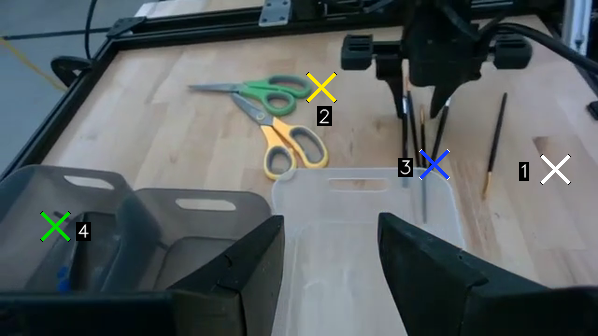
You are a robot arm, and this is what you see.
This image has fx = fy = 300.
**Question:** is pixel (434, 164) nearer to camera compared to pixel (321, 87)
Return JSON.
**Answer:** {"value": true}

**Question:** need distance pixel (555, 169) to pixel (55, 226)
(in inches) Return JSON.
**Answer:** {"value_in": 21.6}

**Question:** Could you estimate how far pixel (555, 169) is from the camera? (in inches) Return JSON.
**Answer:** {"value_in": 12.1}

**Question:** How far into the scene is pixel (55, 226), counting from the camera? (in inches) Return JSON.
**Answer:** {"value_in": 13.5}

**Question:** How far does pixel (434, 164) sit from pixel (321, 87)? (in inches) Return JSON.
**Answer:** {"value_in": 7.5}

